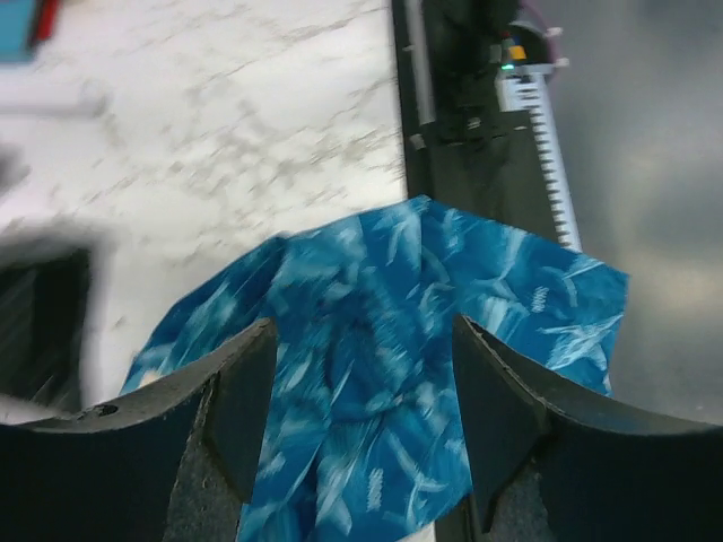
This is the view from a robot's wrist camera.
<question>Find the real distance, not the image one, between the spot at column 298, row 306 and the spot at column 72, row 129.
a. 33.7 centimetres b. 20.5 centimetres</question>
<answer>a.</answer>
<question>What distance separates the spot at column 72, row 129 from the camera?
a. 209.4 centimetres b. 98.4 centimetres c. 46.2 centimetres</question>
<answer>c.</answer>
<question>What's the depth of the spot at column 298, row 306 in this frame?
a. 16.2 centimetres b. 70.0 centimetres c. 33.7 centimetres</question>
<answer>c.</answer>
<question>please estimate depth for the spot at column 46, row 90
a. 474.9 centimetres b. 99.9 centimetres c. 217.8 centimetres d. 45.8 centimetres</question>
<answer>d.</answer>
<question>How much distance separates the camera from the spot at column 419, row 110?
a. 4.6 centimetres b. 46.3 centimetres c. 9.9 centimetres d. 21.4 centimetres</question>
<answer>b.</answer>
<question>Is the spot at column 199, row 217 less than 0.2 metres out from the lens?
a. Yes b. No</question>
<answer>b.</answer>
